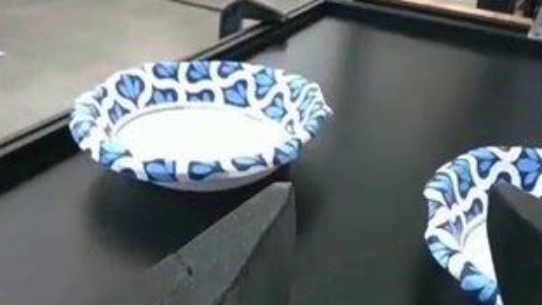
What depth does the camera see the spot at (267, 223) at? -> 8.6 centimeters
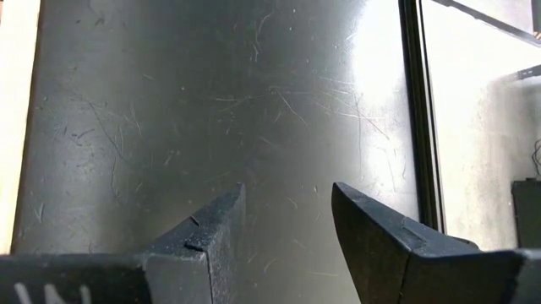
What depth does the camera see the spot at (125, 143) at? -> 24.6 centimeters
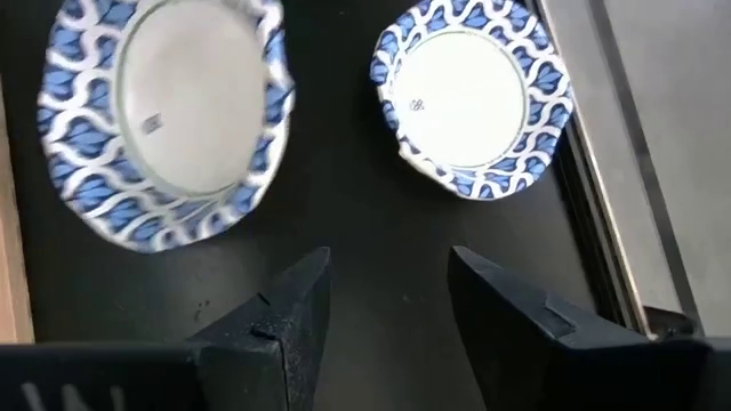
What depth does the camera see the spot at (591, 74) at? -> 146.5 centimeters
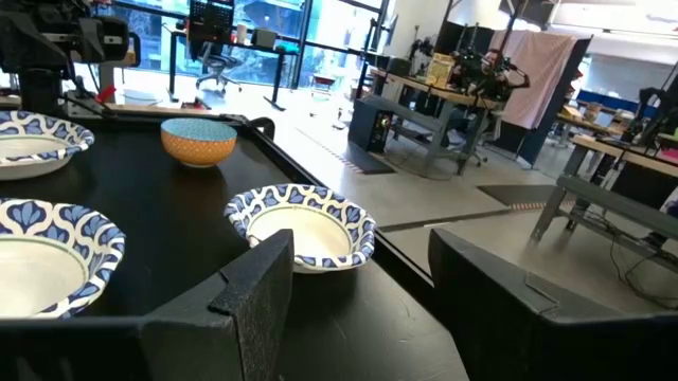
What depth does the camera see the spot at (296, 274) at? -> 37.5 centimeters
